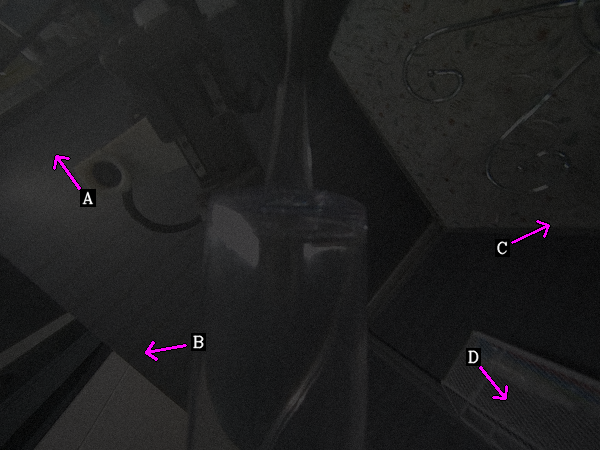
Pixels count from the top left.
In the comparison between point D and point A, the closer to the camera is point D.
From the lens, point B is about 25.4 inches away.
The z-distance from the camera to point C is 23.9 inches.
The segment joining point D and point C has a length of 17.2 inches.
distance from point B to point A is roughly 19.7 inches
